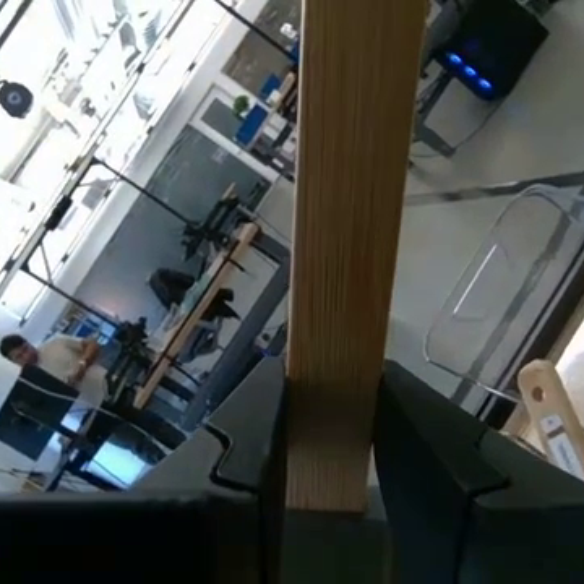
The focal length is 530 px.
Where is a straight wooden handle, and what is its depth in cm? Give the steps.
Location: (547, 399)
Opposite edges: (540, 438), (578, 421)
Size in pixels = sqrt((578 - 540)^2 + (438 - 421)^2) = 42 px
True size: about 2.1 cm
Depth = focal length * true size / size in pixels = 530 * 2.1 / 42 = 26.5 cm
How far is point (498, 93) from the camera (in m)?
3.24
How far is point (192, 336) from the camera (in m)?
3.41
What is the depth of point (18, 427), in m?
3.02
